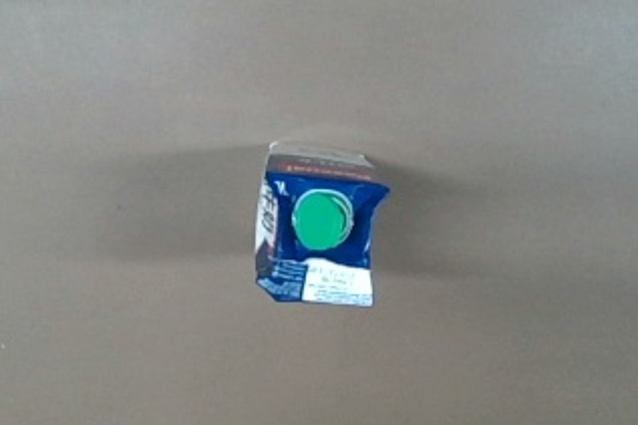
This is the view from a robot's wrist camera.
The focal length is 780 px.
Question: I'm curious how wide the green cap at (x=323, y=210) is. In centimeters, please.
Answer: about 3.3 cm

